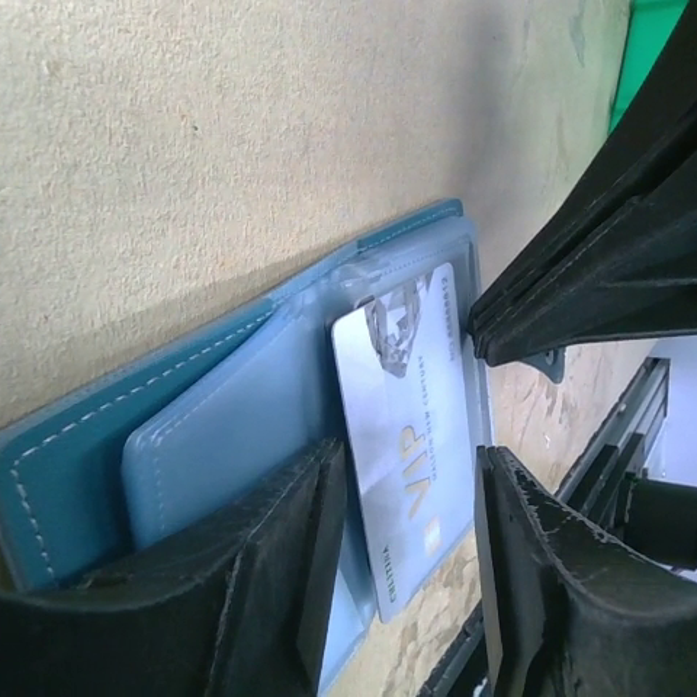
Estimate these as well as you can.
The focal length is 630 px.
teleop check: sideways distance from claw to the white credit card marked VIP at pixel (x=398, y=334)? (Unit: cm) -> It comes to 0.3 cm left.
How far forward along the gripper's axis does the white credit card marked VIP at pixel (x=398, y=334) sit relative to the gripper's fingertips? (Unit: cm) -> About 2.6 cm, forward only.
